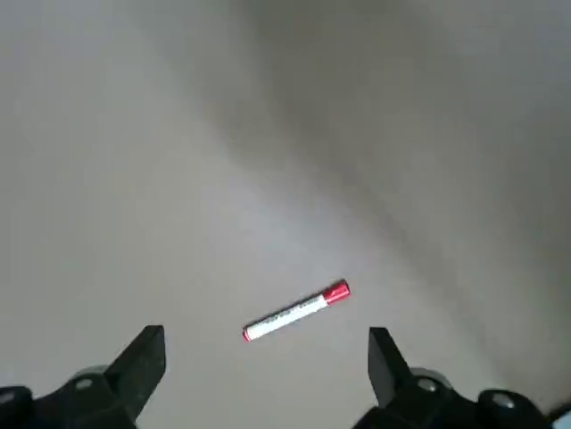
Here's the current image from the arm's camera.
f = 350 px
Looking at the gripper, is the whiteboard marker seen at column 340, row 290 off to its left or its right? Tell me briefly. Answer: From what I can see, right.
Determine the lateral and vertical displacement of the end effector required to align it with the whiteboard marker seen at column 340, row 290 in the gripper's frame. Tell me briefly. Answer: It's 0.068 m right and 0.068 m down.
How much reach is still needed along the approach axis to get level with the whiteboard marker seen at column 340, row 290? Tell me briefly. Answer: That'd be 0.255 m.
